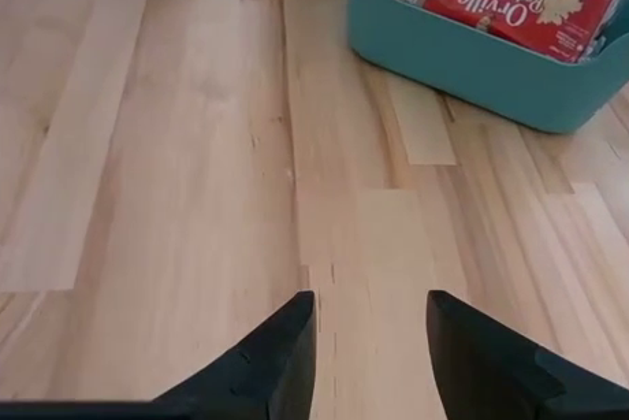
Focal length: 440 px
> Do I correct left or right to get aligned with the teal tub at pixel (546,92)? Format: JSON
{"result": "right"}
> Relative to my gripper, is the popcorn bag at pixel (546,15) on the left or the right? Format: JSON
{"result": "right"}
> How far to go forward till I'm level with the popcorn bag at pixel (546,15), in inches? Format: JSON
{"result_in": 11.0}
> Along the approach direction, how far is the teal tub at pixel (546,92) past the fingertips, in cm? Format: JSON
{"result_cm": 27.3}
